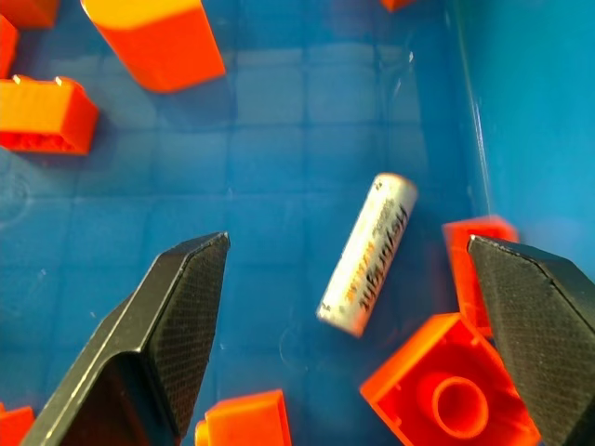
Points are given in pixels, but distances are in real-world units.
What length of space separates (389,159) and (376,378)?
91 mm

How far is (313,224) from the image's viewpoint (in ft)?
0.518

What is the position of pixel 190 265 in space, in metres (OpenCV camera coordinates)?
(-0.021, 0.009, 0.076)

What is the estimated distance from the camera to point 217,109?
177 millimetres

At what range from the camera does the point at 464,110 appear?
16.3 centimetres

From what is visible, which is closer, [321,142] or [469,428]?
[469,428]

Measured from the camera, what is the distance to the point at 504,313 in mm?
87

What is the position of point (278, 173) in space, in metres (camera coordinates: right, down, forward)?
(-0.007, -0.022, 0.166)

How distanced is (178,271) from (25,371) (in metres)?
0.124

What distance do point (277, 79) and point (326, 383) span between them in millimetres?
139

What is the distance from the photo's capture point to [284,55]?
183 millimetres

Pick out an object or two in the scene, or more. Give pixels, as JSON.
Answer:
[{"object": "orange brick", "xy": [445, 390]}]

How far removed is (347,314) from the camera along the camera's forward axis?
0.423ft

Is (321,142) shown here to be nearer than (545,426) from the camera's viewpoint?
No

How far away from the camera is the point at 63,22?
7.59 inches

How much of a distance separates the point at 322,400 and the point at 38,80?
20.0 cm

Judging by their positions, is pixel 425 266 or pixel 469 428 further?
pixel 425 266

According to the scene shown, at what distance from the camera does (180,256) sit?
78mm
